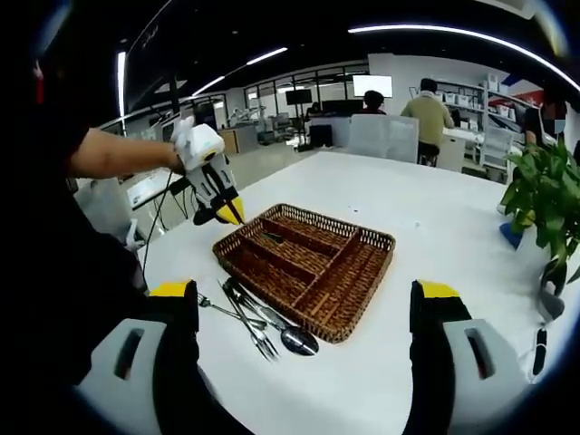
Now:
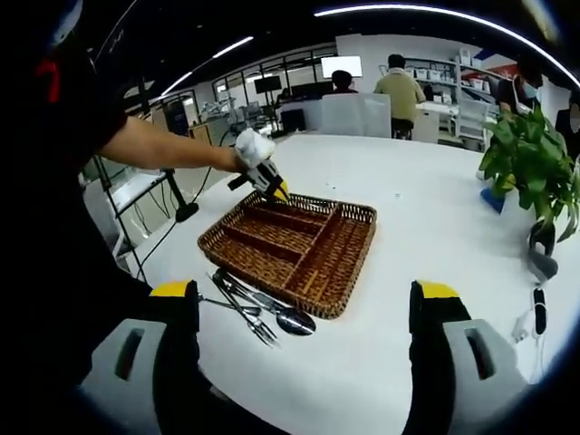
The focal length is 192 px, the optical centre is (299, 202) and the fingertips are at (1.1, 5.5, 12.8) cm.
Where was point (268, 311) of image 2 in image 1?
[273, 327]
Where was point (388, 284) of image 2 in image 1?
[397, 314]
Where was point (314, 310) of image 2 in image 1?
[320, 332]
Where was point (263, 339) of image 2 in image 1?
[264, 353]
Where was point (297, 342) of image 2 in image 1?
[299, 361]
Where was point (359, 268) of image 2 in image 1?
[370, 296]
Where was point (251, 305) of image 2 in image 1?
[257, 319]
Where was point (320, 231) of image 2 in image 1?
[337, 254]
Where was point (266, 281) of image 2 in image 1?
[277, 297]
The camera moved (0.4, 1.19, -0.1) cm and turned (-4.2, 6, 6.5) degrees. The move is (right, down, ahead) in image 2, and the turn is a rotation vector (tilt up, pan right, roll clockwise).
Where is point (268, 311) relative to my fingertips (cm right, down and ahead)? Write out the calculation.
Same point in image 1: (273, 327)
Lens distortion: too large to triangulate
Depth by eye ≈ 29.7 cm
Right of the camera ≈ -5.6 cm
Down from the camera ≈ 19.4 cm
From the fingertips = (right, down, depth) - fingertips = (-5.6, 19.4, 29.7) - (1.1, 5.5, 12.8) = (-6.7, 13.9, 16.9) cm
Between the fingers? no
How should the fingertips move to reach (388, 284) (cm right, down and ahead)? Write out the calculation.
Same point in image 1: (397, 314)
Lens distortion: too large to triangulate
Depth by eye ≈ 30.8 cm
Right of the camera ≈ 16.6 cm
Down from the camera ≈ 15.3 cm
From the fingertips = (right, down, depth) - fingertips = (16.6, 15.3, 30.8) - (1.1, 5.5, 12.8) = (15.5, 9.8, 18.0) cm
Between the fingers? no
